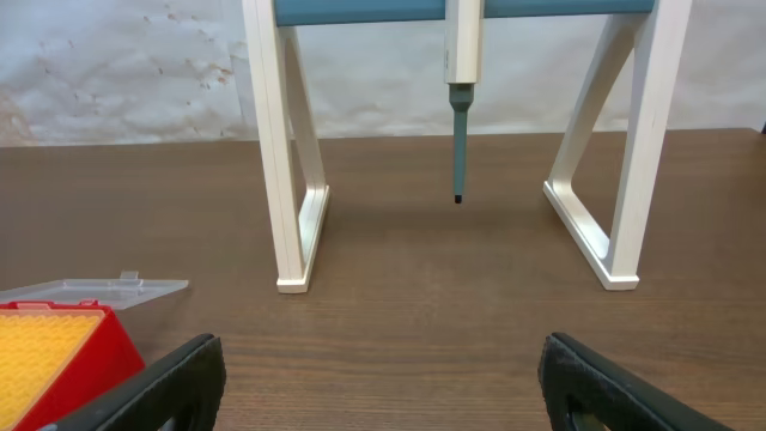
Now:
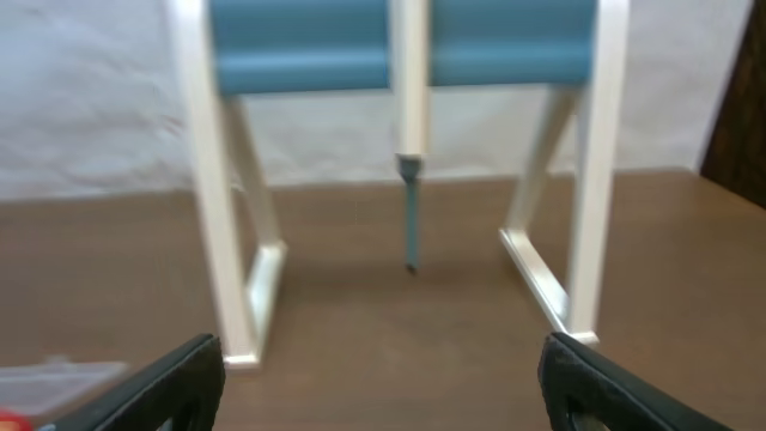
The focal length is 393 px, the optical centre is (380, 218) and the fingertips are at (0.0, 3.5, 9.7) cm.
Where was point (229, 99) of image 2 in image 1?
[284, 34]
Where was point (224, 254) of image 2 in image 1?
[281, 181]
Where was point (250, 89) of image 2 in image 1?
[305, 20]
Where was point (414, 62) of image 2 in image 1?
out of view
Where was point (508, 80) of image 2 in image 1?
[567, 11]
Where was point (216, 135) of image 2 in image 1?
[275, 64]
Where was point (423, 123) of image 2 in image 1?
[478, 48]
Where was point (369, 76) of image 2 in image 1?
[425, 6]
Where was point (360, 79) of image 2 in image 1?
[417, 9]
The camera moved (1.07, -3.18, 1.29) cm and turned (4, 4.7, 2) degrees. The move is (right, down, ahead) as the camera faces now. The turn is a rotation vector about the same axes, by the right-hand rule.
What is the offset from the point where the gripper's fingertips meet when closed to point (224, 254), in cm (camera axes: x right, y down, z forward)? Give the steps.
In image 1: (281, 181)
Lens distortion: small
Corrected for the turn = (281, 181) rotated by (-4, -4.7, -2) degrees = (246, 212)
Shift in y = 212 - 254 = -42 px
Pixels from centre = 212 - 218 = -6 px
Depth = (focal length * move down - pixels from centre * move ahead) / shift = (393 * (-3.18) - (-6) * 1.29) / (-42) = (-1249.74 - (-7.74)) / (-42) = -1242 / (-42) = 29.6 cm
Right of the camera = (x - centre x) * depth / focal length = (224 - 380) * 29.6 / 393 = -11.7 cm
Down from the camera = (y - centre y) * depth / focal length = (254 - 218) * 29.6 / 393 = 2.7 cm
From the fingertips = (right, down, depth) - fingertips = (-11.7, 2.7, 29.6) - (0.0, 3.5, 9.7) = (-11.7, -0.8, 19.9) cm
Is that point where the fingertips would close? no
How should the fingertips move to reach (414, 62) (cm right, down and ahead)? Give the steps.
In image 1: out of view, so can't triangulate
Depth ~ 25.5 cm
Right of the camera = (x - centre x) * depth / focal length = (414 - 380) * 25.5 / 393 = 2.2 cm
Down from the camera = (y - centre y) * depth / focal length = (62 - 218) * 25.5 / 393 = -10.1 cm
From the fingertips = (right, down, depth) - fingertips = (2.2, -10.1, 25.5) - (0.0, 3.5, 9.7) = (2.2, -13.6, 15.8) cm
Is that point where the fingertips would close? no
